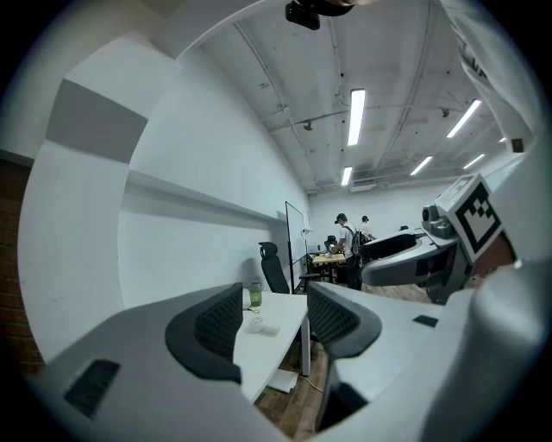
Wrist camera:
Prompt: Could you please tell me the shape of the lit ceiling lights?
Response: The ceiling lights are long, narrow rectangles.

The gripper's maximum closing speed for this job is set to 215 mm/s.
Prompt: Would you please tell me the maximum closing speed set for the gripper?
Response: The maximum closing speed is set to 215 mm/s.

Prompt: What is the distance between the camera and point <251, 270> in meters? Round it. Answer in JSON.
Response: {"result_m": 1.3}

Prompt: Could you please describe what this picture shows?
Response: A wide-angle view from a gripper shows a white-walled room with a white table, a dark office chair, a robotic arm and people in the background under bright ceiling lights.

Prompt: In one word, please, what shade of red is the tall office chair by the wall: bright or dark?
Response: Black

